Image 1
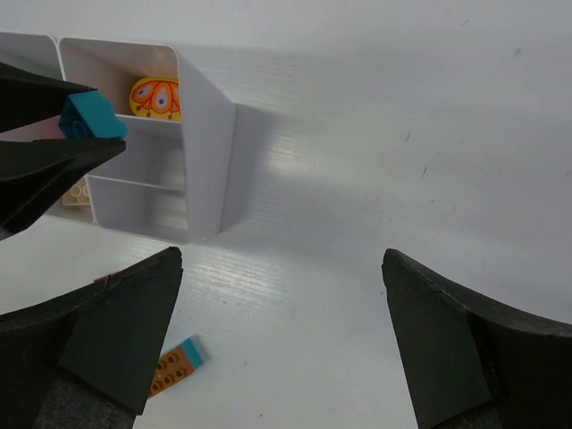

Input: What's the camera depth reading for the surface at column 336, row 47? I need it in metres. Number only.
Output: 0.343
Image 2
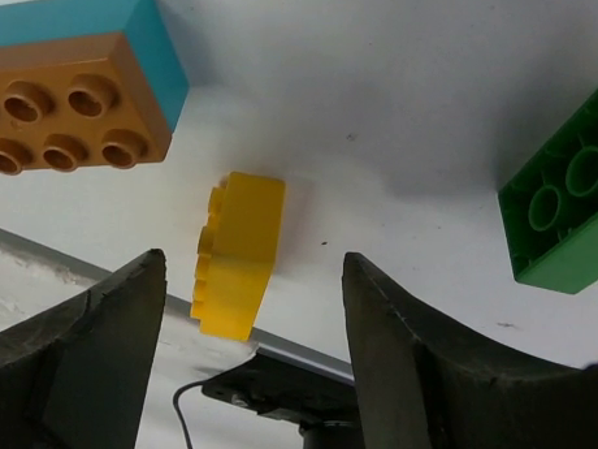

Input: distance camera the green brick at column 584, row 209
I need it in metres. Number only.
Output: 0.133
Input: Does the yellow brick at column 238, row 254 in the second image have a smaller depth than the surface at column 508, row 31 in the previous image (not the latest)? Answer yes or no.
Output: yes
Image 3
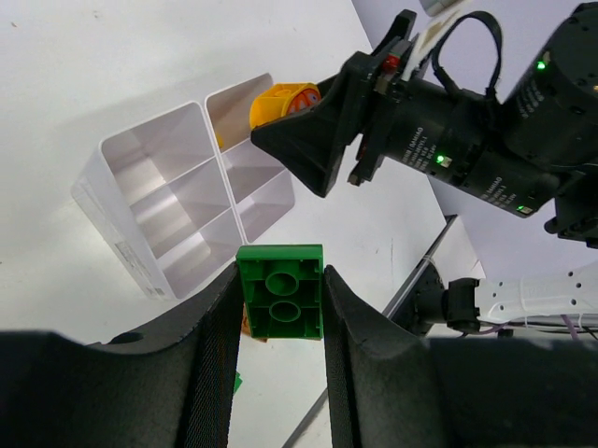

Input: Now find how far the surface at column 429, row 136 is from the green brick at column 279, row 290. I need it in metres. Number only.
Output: 0.149
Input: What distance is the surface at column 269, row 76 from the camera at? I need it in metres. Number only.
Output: 0.371
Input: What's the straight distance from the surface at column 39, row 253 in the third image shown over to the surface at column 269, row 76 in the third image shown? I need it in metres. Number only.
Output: 0.275
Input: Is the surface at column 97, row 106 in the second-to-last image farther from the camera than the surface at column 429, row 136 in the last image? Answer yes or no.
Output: no
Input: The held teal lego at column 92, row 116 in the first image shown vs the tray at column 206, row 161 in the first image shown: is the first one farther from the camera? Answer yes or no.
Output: no
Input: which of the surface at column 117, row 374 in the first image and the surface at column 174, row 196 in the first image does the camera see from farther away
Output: surface at column 174, row 196 in the first image
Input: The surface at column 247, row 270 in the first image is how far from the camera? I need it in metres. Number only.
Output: 0.368
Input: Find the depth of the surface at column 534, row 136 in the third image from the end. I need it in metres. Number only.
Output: 0.311
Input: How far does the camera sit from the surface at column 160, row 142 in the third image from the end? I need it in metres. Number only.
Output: 0.377
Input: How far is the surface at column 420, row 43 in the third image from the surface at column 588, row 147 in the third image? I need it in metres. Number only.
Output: 0.104
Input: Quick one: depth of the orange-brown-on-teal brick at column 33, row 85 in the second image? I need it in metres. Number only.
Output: 0.106
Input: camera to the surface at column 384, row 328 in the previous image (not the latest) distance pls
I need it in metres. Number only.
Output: 0.094
